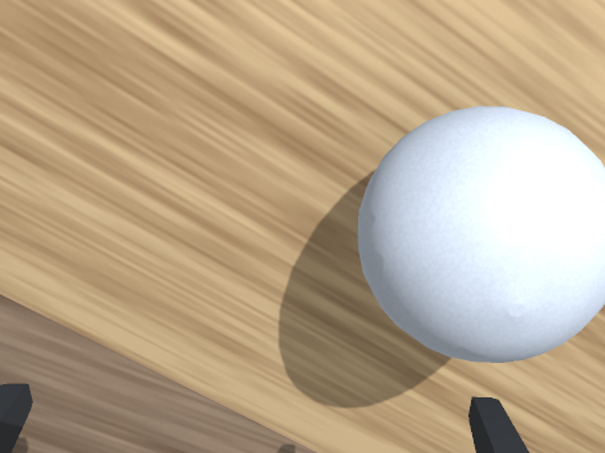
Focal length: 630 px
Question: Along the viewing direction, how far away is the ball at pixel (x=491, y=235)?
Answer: It's 4.5 inches away.

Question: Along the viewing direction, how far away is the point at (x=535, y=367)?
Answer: It's 7.7 inches away.

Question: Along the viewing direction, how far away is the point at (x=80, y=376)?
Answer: It's 8.1 inches away.

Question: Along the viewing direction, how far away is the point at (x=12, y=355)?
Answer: It's 8.0 inches away.

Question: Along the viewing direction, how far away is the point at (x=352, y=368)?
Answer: It's 7.8 inches away.

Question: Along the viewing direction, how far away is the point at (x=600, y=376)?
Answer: It's 7.8 inches away.

